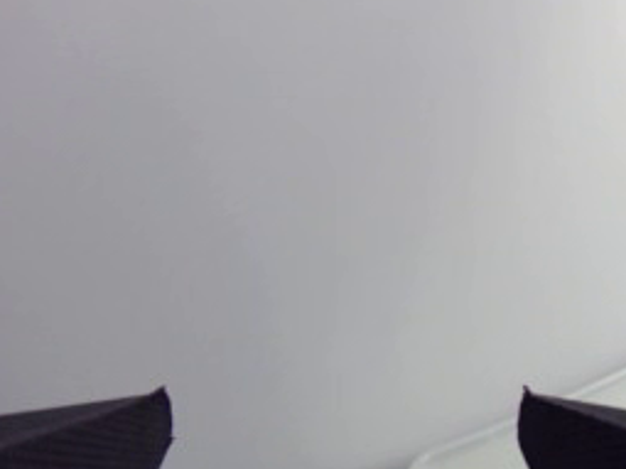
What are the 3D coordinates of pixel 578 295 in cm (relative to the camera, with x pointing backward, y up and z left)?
(-66.2, -7.7, -34.3)

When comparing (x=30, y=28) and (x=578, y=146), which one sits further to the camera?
(x=578, y=146)

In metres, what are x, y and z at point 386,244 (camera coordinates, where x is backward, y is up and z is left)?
(-0.631, -0.011, -0.084)

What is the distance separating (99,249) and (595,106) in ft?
2.062

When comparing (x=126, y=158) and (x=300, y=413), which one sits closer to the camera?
(x=126, y=158)

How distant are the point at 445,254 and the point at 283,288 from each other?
0.632 ft

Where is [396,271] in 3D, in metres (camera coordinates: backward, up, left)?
(-0.636, -0.042, -0.096)

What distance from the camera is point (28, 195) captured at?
1.935ft

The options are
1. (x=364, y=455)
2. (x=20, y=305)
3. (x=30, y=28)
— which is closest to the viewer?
(x=30, y=28)

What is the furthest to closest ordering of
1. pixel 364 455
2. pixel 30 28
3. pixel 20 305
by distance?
pixel 364 455
pixel 20 305
pixel 30 28

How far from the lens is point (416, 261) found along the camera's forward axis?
0.637 m

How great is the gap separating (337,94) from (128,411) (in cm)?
55.4

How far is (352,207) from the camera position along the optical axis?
24.52 inches

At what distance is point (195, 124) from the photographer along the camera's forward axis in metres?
0.596

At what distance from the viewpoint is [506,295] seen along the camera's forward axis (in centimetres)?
65.1

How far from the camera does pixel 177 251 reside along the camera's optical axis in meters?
0.614

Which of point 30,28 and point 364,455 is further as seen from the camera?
point 364,455

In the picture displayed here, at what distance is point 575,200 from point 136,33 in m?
0.562

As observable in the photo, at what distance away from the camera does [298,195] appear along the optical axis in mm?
616

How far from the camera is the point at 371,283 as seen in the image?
63.6 centimetres

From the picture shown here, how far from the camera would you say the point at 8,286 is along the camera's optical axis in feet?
1.974

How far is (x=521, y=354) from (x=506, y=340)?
0.105ft

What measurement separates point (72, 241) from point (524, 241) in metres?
0.537
